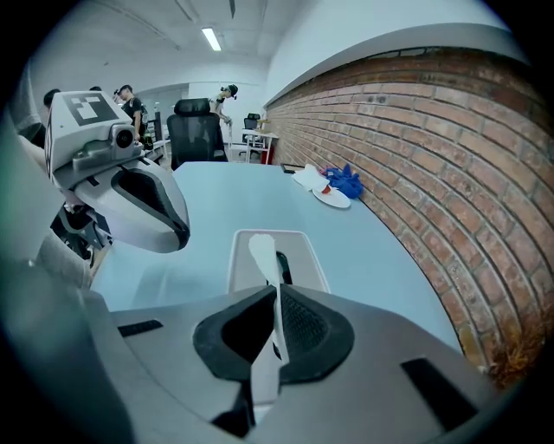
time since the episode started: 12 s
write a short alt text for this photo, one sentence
A wrist camera view of a robot gripper over a light blue table beside a curved-looking brick wall, with people in the background.
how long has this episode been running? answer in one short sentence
It has been running for 12 seconds.
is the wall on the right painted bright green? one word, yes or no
no
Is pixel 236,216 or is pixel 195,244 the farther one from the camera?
pixel 236,216
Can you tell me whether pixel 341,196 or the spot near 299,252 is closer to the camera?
spot near 299,252
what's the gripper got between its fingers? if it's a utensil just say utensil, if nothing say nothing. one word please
utensil
